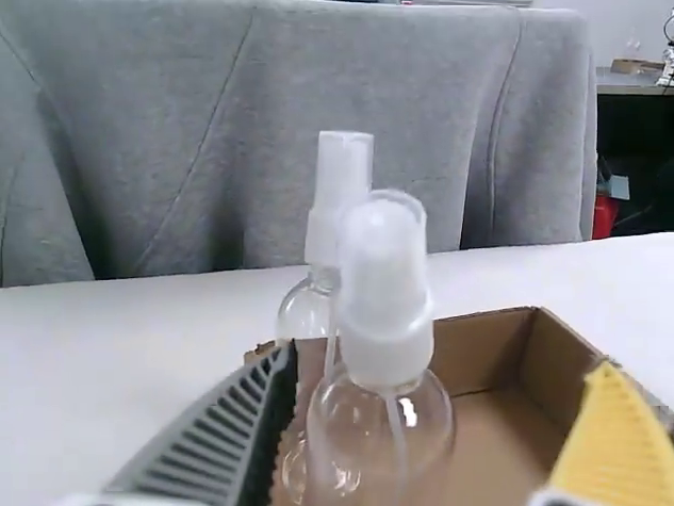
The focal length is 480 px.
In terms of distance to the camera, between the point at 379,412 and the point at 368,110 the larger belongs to the point at 368,110.
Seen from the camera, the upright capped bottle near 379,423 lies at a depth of 13.0 centimetres.
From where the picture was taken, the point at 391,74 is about 37.0 centimetres away.
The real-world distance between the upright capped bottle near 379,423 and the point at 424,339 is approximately 3.1 centimetres.
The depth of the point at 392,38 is 36.0 centimetres.
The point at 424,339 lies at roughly 11.5 centimetres from the camera.
